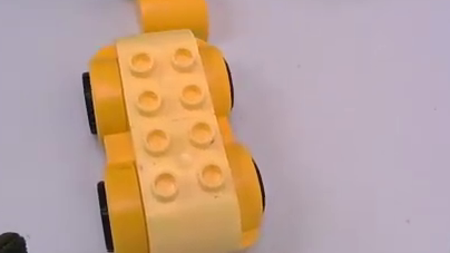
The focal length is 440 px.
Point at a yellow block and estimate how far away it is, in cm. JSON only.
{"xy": [187, 190], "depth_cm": 14.9}
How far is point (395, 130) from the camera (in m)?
0.22
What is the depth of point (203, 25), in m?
0.21
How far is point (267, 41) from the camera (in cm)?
23.3
